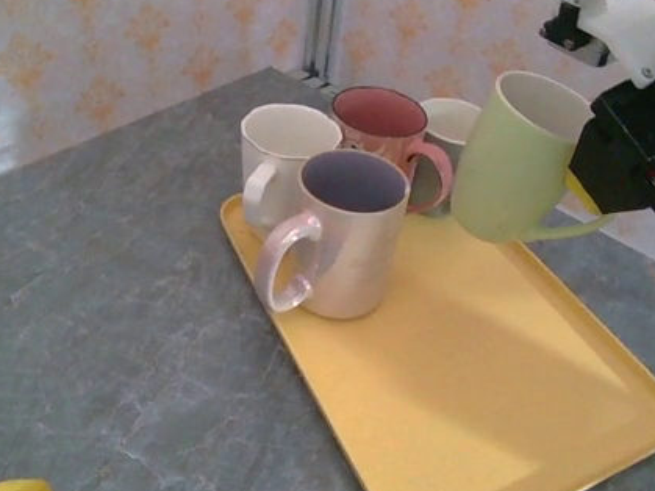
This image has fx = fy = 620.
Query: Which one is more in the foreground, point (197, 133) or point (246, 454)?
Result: point (246, 454)
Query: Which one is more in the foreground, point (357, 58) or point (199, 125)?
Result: point (199, 125)
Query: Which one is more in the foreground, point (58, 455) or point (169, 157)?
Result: point (58, 455)
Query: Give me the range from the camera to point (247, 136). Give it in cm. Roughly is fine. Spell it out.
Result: fifty centimetres
